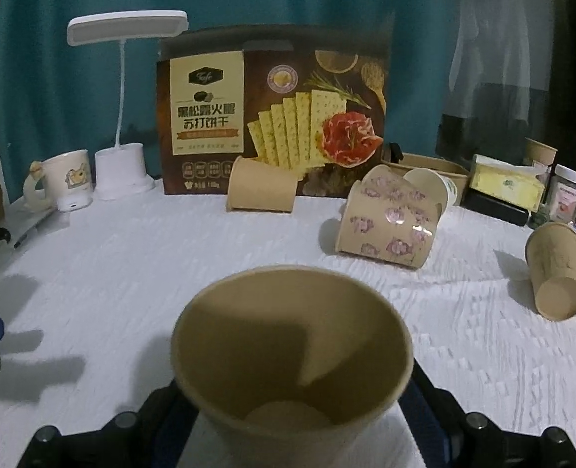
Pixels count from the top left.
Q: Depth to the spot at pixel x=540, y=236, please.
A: Roughly 23.3 centimeters.
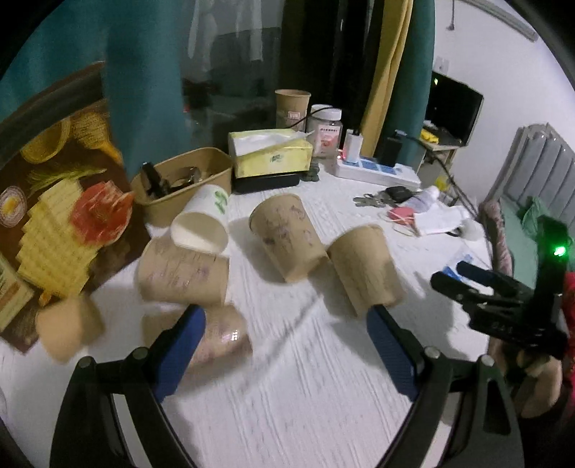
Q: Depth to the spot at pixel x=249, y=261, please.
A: Roughly 27.5 centimeters.
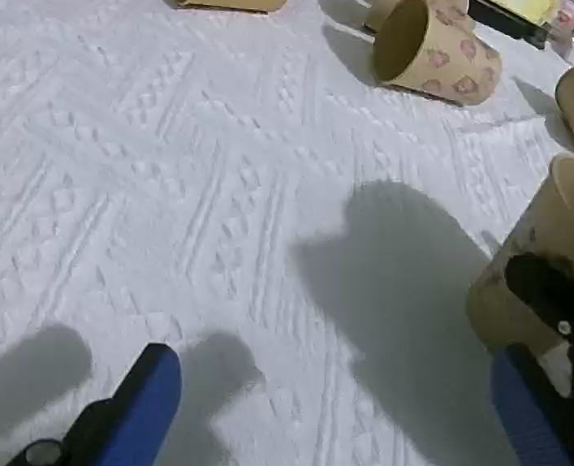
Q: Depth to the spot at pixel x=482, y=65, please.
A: Roughly 33.9 centimeters.
